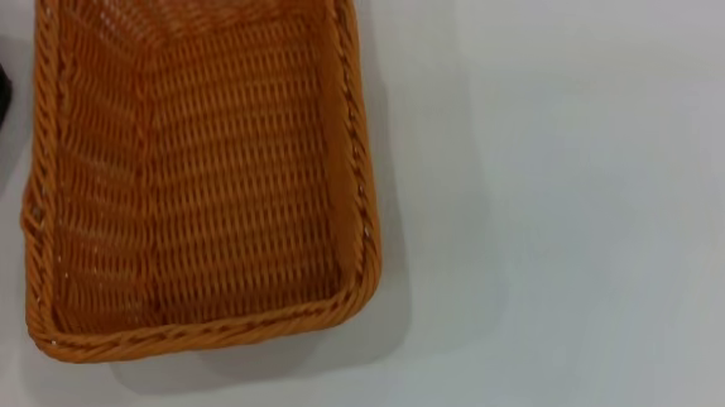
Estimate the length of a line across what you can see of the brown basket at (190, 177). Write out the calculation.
True size ≈ 20.3 cm
Opposite edges: (28, 181), (373, 181)
Size in the image = 373 - 28 = 345 px
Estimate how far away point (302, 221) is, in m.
0.505
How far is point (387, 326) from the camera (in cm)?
48.0
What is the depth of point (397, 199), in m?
0.506
